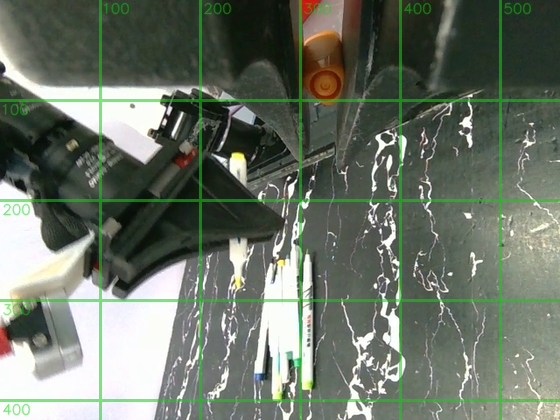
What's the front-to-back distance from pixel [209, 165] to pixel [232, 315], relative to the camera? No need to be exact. The gap is 245 millimetres.
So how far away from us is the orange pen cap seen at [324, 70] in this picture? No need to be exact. Depth: 102 millimetres.
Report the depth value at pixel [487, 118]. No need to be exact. Looks like 258 millimetres.
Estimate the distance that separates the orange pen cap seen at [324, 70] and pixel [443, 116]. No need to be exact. The distance is about 230 millimetres.
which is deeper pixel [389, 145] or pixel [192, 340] Pixel [192, 340], I'd say.
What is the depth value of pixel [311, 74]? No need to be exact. Roughly 105 millimetres.
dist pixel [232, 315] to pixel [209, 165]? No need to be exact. They're about 301 millimetres apart.
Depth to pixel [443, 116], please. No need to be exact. Maybe 295 millimetres.
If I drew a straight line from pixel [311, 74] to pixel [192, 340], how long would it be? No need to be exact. It comes to 586 millimetres.
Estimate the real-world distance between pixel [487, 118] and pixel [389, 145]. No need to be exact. Around 96 millimetres, point to point.
